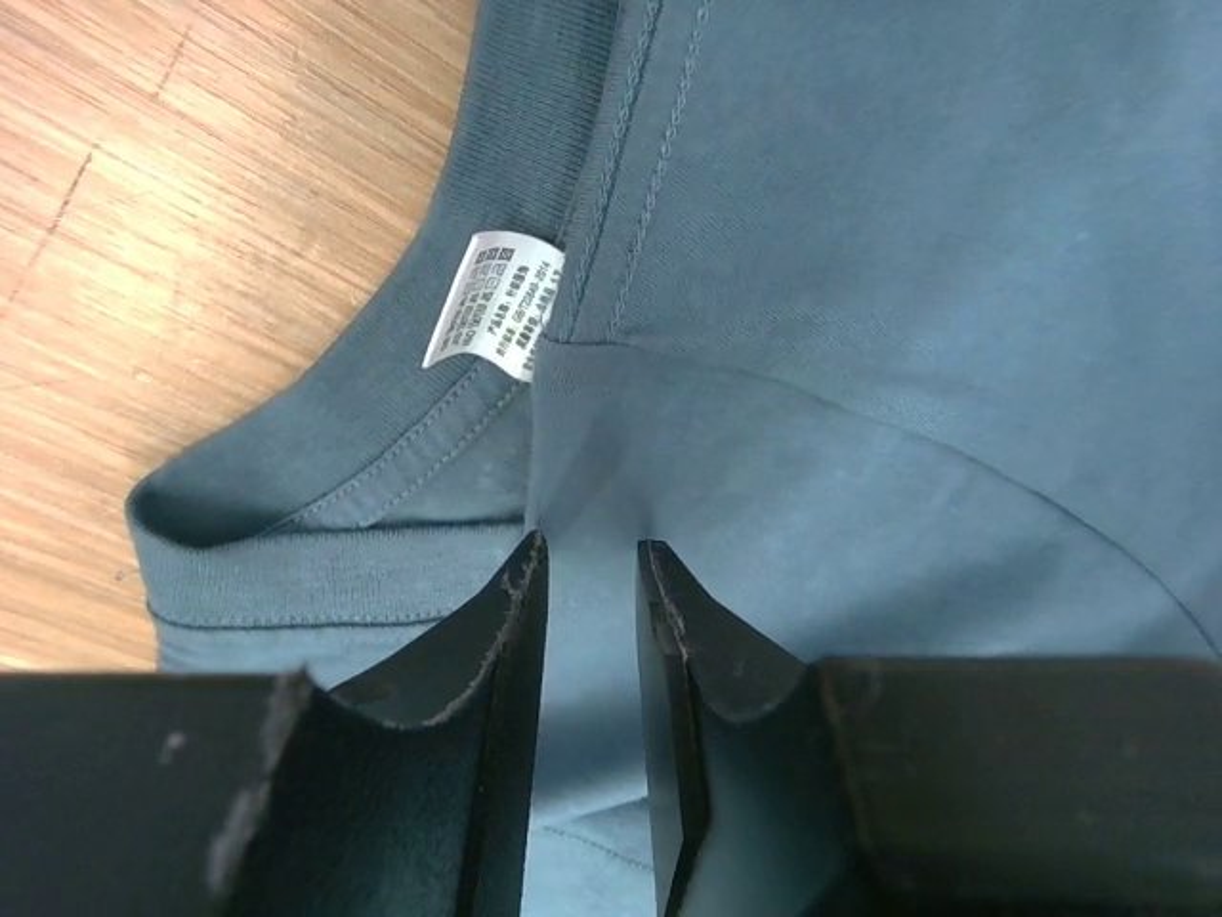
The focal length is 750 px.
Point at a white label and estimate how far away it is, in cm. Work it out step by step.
Location: (499, 295)
Edge pixels: (480, 358), (517, 233)
Apparent span = √((517 - 480)² + (358 - 233)²) = 130 px
True span ≈ 2.4 cm
Depth = focal length × true span / apparent span = 750 × 2.4 / 130 = 13.8 cm
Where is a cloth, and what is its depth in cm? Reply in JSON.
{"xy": [917, 287], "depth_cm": 13.8}
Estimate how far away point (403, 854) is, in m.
0.05
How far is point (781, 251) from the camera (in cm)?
13.3
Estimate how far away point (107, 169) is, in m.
0.12
